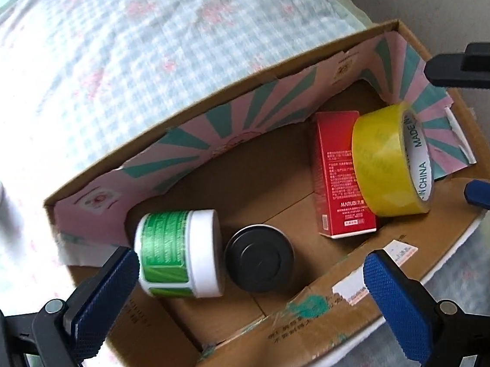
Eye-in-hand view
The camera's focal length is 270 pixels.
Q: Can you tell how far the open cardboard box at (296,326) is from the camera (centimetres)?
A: 16.9 cm or so.
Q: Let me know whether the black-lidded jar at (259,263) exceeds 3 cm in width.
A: Yes
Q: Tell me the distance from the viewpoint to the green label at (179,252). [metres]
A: Depth: 0.169 m.
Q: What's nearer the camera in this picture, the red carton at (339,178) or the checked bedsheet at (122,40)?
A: The red carton, by the look of it.
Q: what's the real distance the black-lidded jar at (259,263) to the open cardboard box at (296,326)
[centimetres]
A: Around 5.6 cm, point to point.
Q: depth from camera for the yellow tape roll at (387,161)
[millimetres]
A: I'd say 177 mm.
